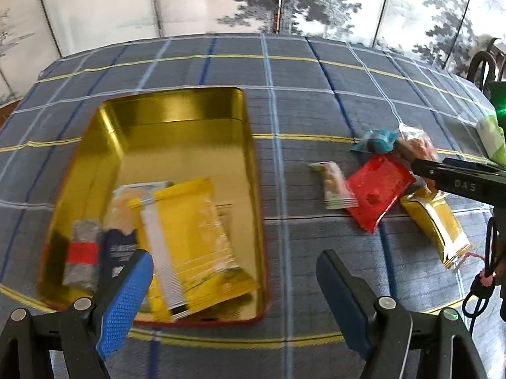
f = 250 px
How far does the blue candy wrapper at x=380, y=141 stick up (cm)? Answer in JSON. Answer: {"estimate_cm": 3.6}
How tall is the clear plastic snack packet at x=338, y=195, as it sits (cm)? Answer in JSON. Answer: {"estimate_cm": 2.4}
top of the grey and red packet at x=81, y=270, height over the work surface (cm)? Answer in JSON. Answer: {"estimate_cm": 3.7}
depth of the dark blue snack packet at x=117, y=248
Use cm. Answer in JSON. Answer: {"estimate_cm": 18.6}
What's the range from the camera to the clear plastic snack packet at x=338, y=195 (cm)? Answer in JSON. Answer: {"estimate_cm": 21.1}
